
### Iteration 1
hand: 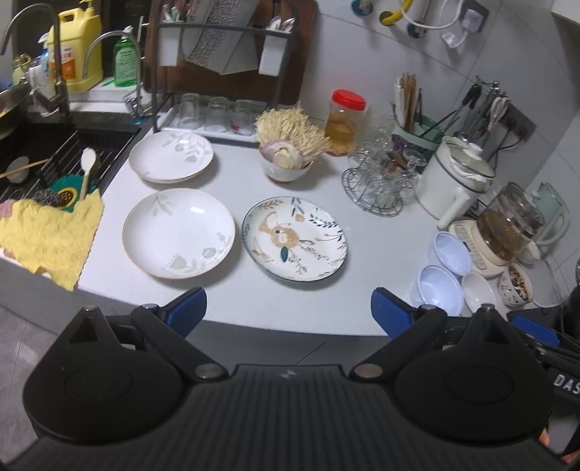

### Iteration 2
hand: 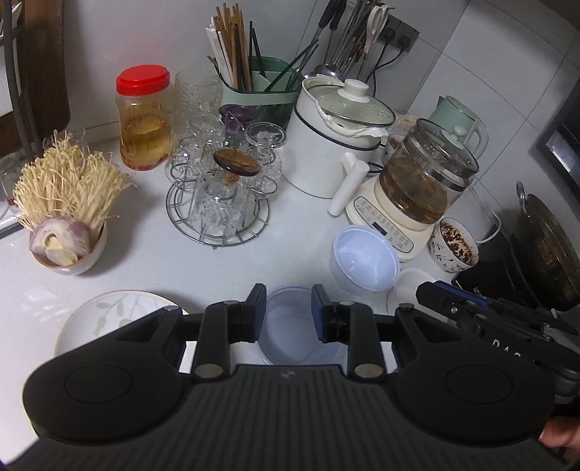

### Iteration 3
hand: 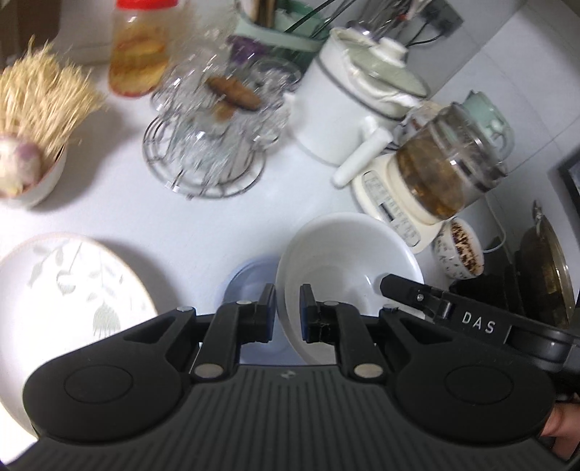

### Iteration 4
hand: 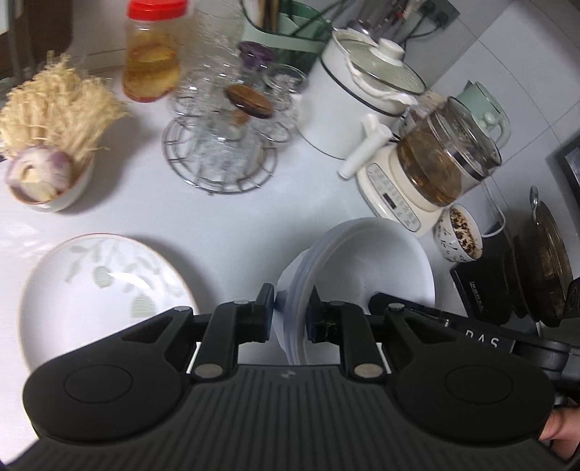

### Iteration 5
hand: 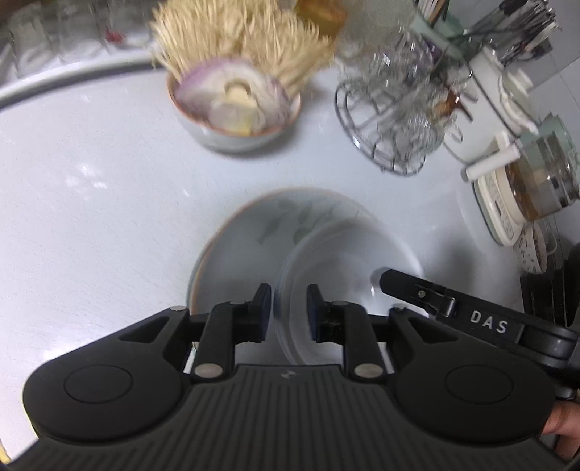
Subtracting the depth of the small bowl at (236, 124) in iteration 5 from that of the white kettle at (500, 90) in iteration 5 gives 10.1 centimeters.
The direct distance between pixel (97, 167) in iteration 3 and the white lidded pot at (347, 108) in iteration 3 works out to 33.7 centimeters.
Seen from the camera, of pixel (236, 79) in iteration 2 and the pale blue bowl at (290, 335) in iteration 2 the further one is pixel (236, 79) in iteration 2.
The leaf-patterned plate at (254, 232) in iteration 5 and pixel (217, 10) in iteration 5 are 18.9 centimeters apart.
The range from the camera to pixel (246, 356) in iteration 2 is 30.4 centimeters.
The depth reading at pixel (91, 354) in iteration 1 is 5.5 centimeters.
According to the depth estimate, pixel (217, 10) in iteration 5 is 16.2 centimeters from the camera.
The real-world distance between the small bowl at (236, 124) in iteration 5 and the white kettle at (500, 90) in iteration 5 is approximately 41.4 centimeters.
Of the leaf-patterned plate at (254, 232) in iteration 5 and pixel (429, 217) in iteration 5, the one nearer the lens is the leaf-patterned plate at (254, 232) in iteration 5.
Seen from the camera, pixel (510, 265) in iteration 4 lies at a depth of 49.9 centimeters.
